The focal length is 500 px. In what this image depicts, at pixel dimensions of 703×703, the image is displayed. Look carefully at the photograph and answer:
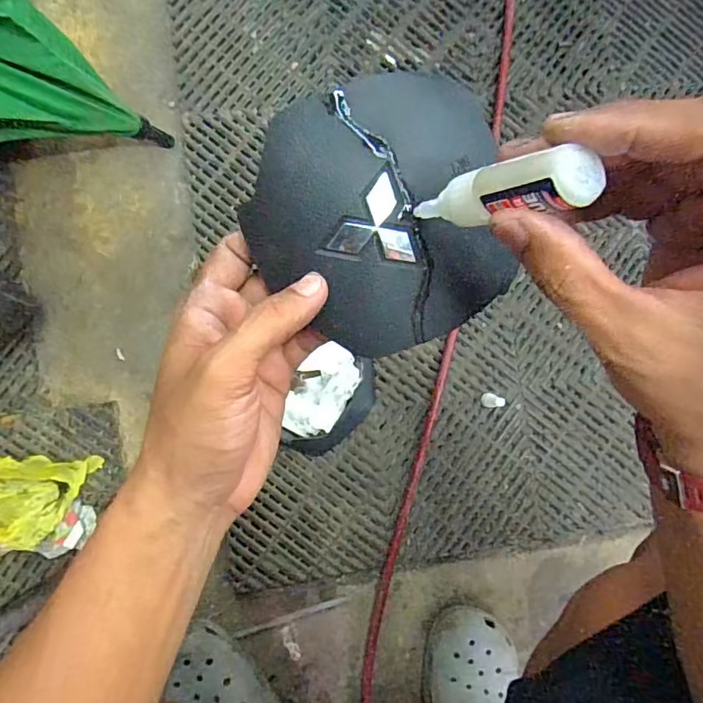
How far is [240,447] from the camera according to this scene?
0.745ft

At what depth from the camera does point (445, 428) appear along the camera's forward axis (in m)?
0.663

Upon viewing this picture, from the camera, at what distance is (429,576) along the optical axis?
66.0 centimetres

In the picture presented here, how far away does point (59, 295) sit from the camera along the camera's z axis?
0.635 meters

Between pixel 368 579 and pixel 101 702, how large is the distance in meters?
0.482

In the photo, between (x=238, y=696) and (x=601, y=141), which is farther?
(x=238, y=696)

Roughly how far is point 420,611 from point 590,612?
0.298 meters

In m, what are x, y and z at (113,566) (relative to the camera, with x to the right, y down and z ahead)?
(-0.104, 0.094, 0.220)

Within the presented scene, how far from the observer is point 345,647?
2.136ft

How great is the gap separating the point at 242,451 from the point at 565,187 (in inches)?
6.63

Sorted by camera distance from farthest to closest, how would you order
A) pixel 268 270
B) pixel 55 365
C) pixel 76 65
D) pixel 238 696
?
1. pixel 55 365
2. pixel 238 696
3. pixel 76 65
4. pixel 268 270

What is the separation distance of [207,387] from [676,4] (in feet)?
3.031

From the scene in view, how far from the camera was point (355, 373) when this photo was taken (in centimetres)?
57.1

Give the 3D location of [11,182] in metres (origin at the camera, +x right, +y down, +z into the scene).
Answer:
(-0.422, -0.211, 0.625)

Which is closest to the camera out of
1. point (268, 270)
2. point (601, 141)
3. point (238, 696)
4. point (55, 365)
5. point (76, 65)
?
point (601, 141)

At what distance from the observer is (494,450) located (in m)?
0.672

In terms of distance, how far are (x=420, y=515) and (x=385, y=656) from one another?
0.606 feet

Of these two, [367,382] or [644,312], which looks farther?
[367,382]

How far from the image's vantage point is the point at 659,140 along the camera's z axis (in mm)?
148

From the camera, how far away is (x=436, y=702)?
1.987 ft

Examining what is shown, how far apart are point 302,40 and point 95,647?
27.95 inches

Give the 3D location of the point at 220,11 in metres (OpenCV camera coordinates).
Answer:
(-0.171, -0.445, 0.659)

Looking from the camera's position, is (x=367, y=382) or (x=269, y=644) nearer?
(x=367, y=382)
